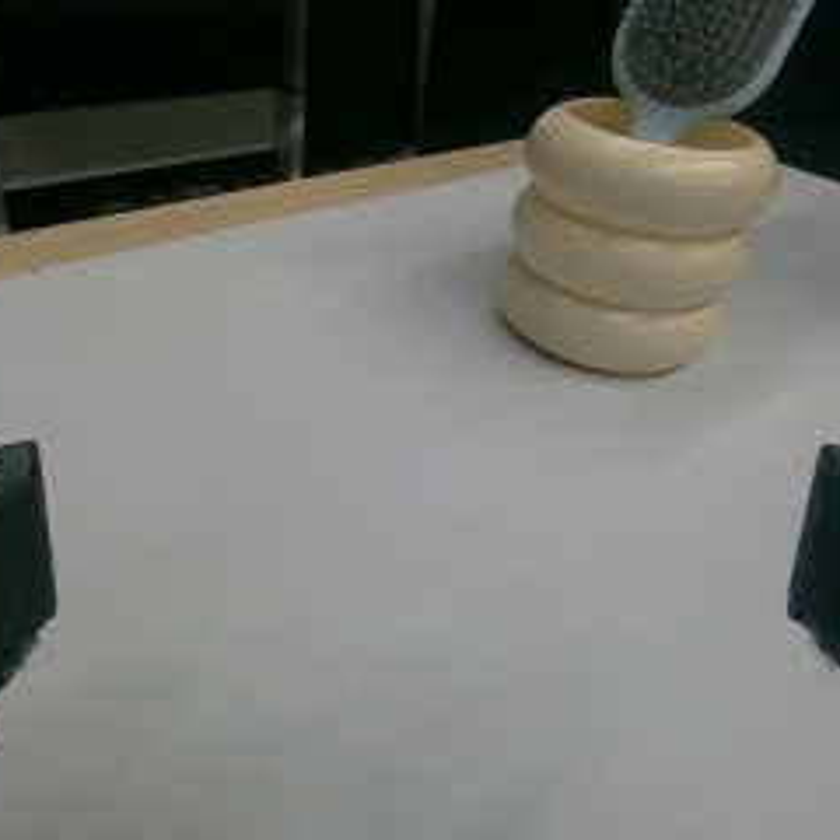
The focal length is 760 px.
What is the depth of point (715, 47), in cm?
30.1
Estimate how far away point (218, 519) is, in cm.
24.9
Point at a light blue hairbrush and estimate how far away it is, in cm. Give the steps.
Position in the image: (694, 54)
Opposite edges: (614, 71), (778, 71)
Apparent size = 778 - 614 = 164 px
True size ≈ 6.3 cm
Depth = focal length * true size / apparent size = 760 * 6.3 / 164 = 29.2 cm
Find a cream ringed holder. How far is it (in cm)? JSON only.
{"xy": [638, 239], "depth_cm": 30.3}
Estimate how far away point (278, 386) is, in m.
0.314
